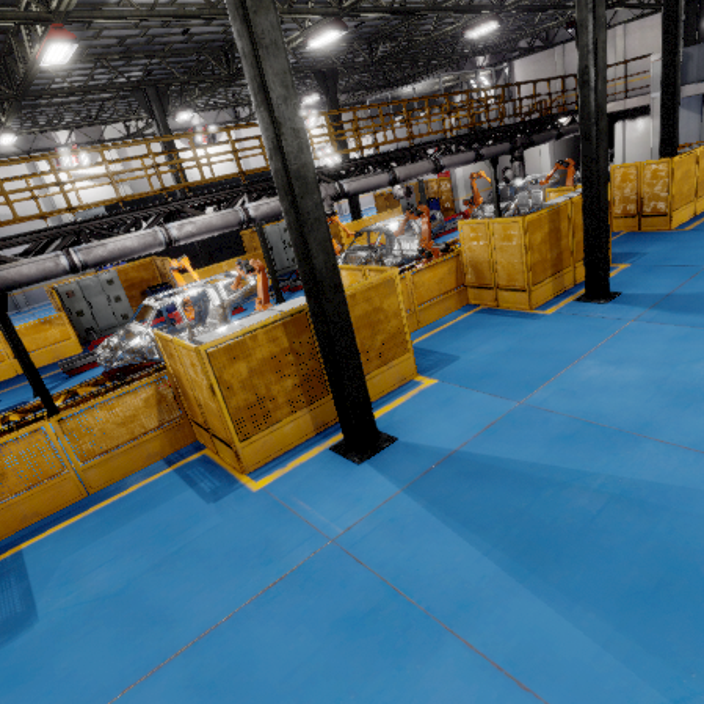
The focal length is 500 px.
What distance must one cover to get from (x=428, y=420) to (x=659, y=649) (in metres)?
4.81

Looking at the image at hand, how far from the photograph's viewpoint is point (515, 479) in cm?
647

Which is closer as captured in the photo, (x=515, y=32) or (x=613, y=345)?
(x=613, y=345)

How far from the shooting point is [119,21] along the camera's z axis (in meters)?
12.1

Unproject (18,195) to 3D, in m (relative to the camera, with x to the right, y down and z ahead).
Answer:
(-18.84, -8.78, 30.37)

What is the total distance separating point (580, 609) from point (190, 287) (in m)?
13.7

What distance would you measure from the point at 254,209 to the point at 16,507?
26.9 feet

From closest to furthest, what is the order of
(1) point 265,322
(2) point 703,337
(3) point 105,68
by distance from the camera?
1. (1) point 265,322
2. (2) point 703,337
3. (3) point 105,68

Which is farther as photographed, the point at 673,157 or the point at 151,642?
the point at 673,157

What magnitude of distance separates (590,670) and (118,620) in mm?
5088

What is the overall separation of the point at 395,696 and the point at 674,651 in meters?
2.40

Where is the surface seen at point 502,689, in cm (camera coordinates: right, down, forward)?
(127, 285, 400)

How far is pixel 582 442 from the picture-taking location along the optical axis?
684 cm

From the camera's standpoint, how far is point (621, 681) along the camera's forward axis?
12.5 ft

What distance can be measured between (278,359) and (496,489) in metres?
3.98

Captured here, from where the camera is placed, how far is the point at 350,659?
4.62m

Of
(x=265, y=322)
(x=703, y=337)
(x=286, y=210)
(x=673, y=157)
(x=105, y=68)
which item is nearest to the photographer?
(x=286, y=210)

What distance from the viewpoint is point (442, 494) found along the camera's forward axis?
21.4ft

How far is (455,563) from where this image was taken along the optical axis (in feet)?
17.7

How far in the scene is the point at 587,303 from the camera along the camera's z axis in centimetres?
1182

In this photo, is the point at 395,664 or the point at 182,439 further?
the point at 182,439

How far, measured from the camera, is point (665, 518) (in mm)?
5246

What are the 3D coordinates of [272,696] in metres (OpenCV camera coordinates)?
(-0.72, 3.16, 4.47)
